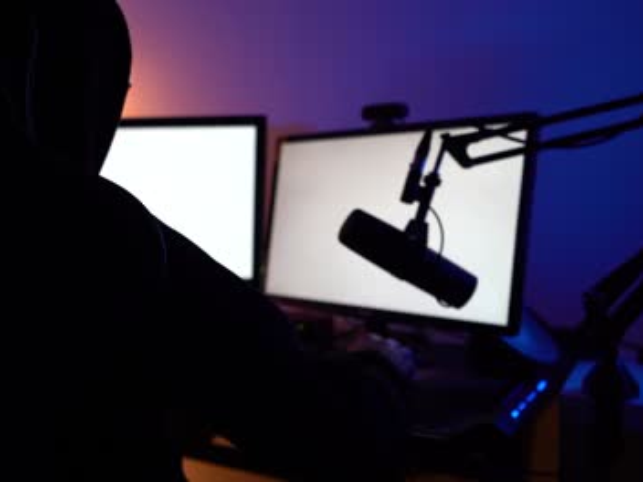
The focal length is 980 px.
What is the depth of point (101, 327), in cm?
100.6
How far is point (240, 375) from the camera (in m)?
1.088
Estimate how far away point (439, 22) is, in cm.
184.5
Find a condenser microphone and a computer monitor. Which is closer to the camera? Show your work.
Condenser microphone: at (408, 258), depth ≈ 133.3 cm
Computer monitor: at (379, 192), depth ≈ 171.5 cm
Depths: 133.3 < 171.5
Closer: condenser microphone
